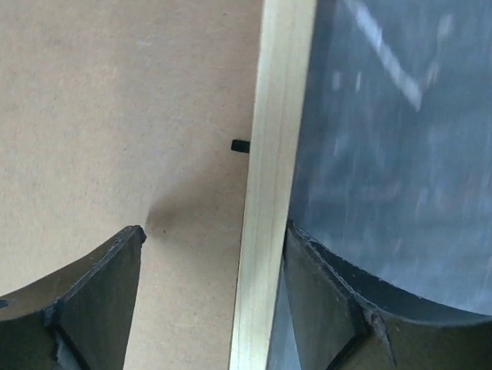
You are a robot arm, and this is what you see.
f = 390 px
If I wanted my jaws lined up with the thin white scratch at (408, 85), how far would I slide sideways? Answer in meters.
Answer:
0.066 meters right.
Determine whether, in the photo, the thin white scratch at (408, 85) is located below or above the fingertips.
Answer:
In the photo, the thin white scratch at (408, 85) is above the fingertips.
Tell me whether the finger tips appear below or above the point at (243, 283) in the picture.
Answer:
The finger tips appear above the point at (243, 283) in the picture.
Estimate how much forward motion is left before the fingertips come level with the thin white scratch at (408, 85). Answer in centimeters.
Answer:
Around 2.5 centimeters to go.
